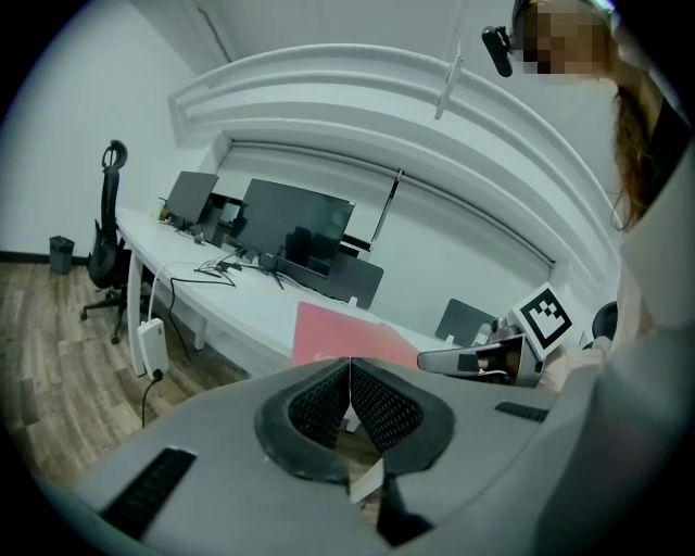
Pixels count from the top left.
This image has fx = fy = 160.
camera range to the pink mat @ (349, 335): 474 mm.
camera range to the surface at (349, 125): 972 mm.
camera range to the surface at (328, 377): 85 mm.
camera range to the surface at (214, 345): 1008 mm.
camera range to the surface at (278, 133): 1050 mm.
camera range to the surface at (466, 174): 880 mm.
